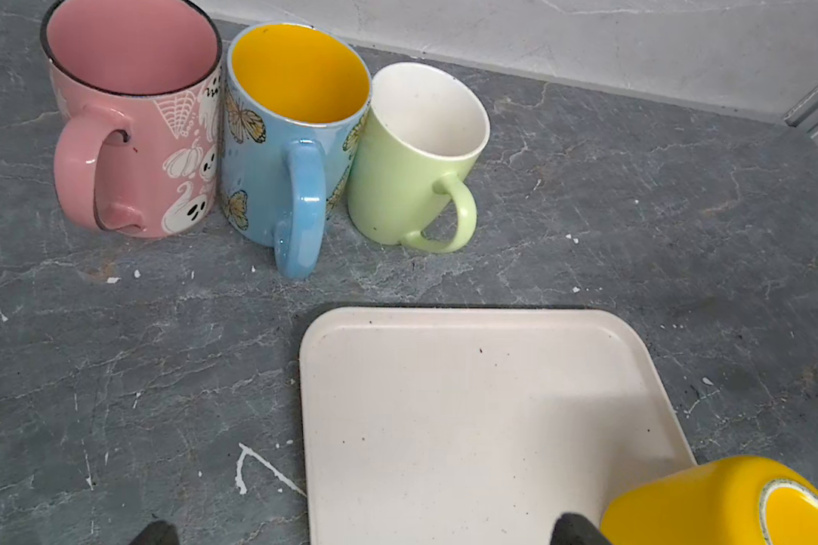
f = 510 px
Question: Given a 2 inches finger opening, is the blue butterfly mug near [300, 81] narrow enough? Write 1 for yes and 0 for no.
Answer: 0

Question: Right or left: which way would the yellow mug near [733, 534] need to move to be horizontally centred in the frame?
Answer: left

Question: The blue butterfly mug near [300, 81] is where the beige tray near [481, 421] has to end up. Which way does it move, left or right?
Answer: left

